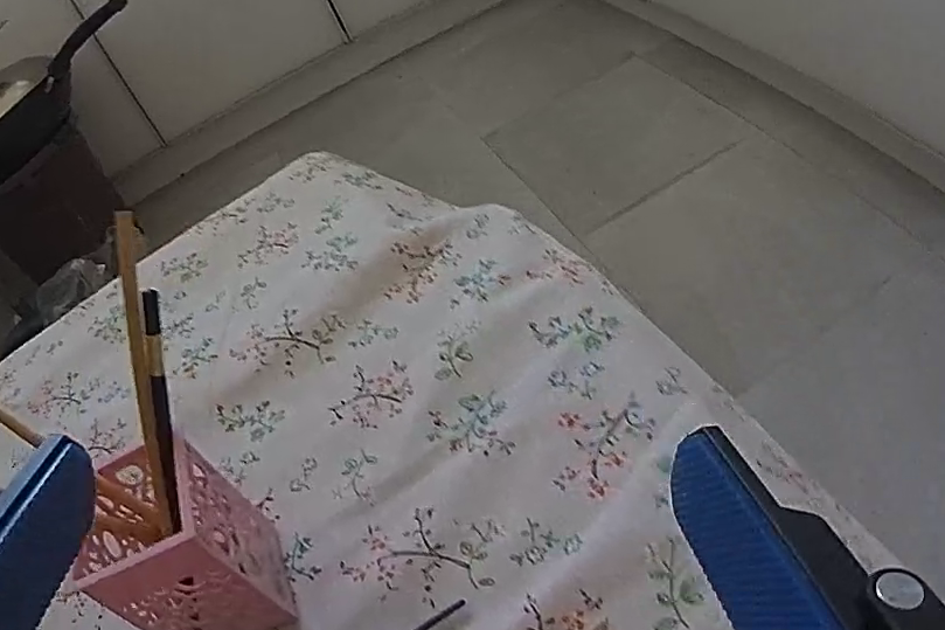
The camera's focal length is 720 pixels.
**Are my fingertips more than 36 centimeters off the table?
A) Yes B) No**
B) No

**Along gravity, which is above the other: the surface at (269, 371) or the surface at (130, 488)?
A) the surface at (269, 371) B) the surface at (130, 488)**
B) the surface at (130, 488)

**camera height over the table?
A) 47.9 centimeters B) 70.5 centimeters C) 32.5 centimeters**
C) 32.5 centimeters

